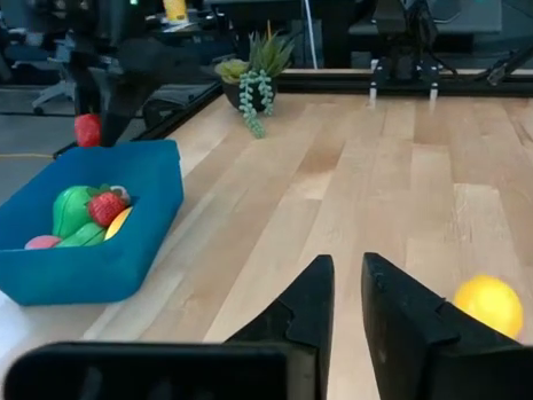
(1) wrist view, fingers at the yellow lemon at pixel x=485, y=298, up or down?
A. up B. down
Solution: B
(2) Give me the side offset to the yellow lemon at pixel x=485, y=298, measured from the fingertips.
A. left 4.1 inches B. right 4.1 inches
Solution: B
(3) how much do we shift the wrist sideways to center the fingers on the red strawberry at pixel x=88, y=127
A. left 8.5 inches B. right 8.5 inches
Solution: A
(4) As viewed from the wrist camera, by how much is the red strawberry at pixel x=88, y=127 above or below the gripper's line?
Solution: Up 0.4 inches
